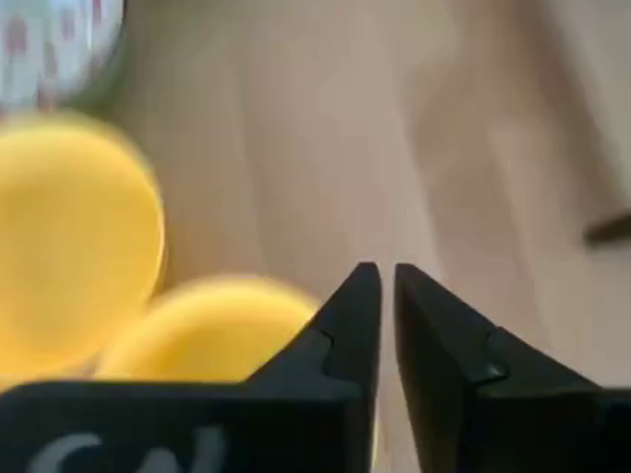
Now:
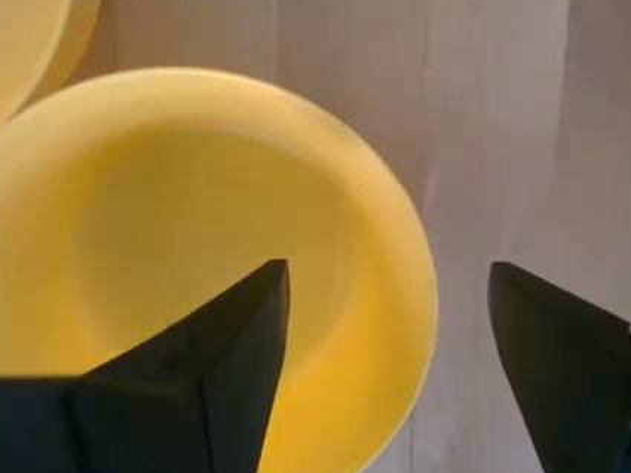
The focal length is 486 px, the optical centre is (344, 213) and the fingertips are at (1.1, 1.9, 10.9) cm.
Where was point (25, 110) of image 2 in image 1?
[147, 314]
